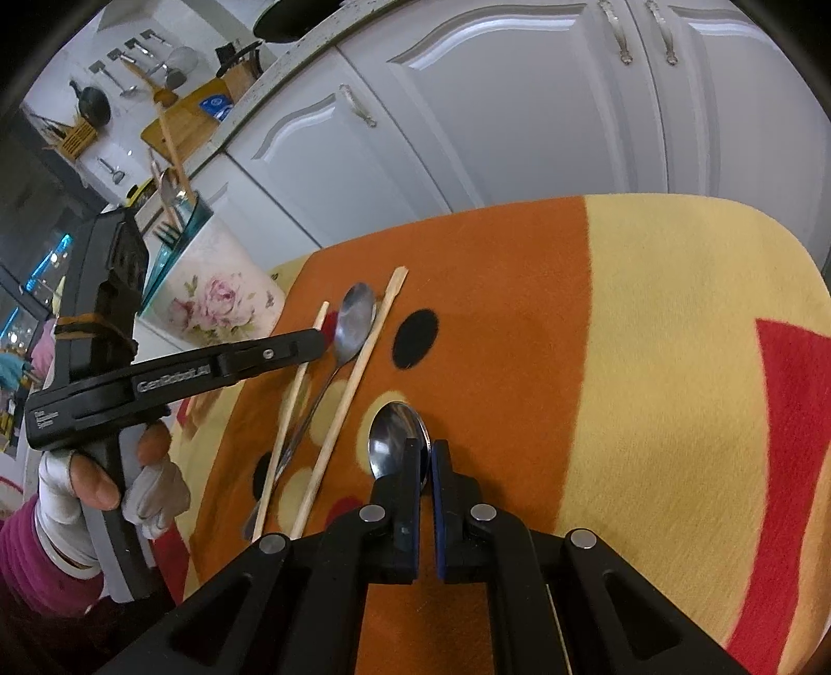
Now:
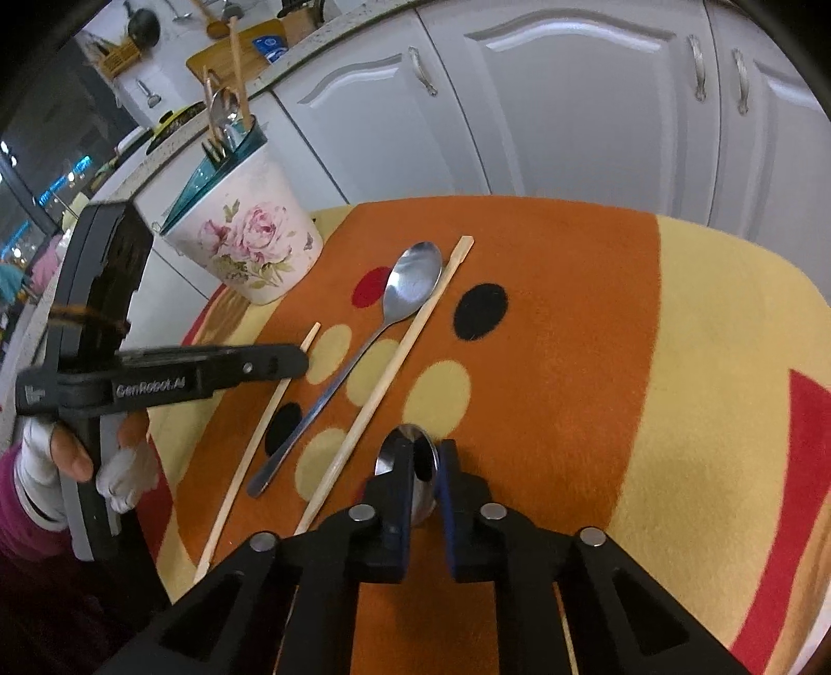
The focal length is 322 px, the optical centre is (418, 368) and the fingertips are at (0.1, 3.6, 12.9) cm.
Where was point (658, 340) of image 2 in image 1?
[592, 328]
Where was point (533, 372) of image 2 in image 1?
[466, 387]
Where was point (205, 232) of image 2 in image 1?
[173, 310]
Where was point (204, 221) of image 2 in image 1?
[170, 300]
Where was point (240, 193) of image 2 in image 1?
[196, 269]
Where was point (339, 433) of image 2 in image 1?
[307, 472]
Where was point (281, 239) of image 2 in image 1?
[242, 303]
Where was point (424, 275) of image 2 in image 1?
[361, 315]
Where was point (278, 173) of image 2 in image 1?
[228, 241]
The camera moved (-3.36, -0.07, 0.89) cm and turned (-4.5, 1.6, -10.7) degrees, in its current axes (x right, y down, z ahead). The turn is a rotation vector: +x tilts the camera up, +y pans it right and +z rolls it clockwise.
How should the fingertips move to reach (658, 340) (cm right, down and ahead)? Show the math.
Same point in image 1: (592, 328)
Lens distortion: too large to triangulate
Estimated depth: about 11.3 cm
Right of the camera: about 10.7 cm
Down from the camera: about -1.3 cm
From the fingertips = (right, down, depth) - fingertips = (10.7, -1.3, 11.3) - (0.1, 3.6, 12.9) = (10.6, -4.9, -1.6) cm
Between the fingers? no
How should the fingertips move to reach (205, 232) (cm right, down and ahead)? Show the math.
Same point in image 1: (173, 310)
Lens distortion: too large to triangulate
Estimated depth: about 17.5 cm
Right of the camera: about -15.1 cm
Down from the camera: about -9.6 cm
From the fingertips = (right, down, depth) - fingertips = (-15.1, -9.6, 17.5) - (0.1, 3.6, 12.9) = (-15.2, -13.2, 4.6) cm
Between the fingers? no
